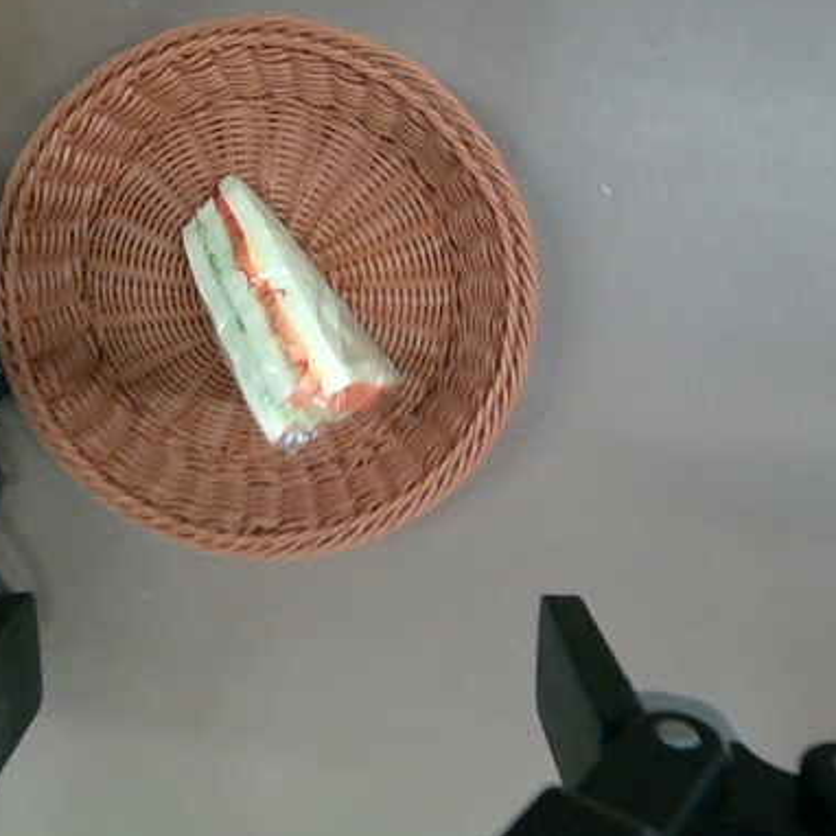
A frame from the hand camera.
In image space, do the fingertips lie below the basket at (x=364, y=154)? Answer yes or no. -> yes
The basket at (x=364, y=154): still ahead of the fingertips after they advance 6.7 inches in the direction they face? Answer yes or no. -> yes
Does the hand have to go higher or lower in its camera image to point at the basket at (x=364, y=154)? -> up
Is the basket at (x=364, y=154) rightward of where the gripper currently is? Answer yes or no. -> yes
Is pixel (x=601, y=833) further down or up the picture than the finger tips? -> down
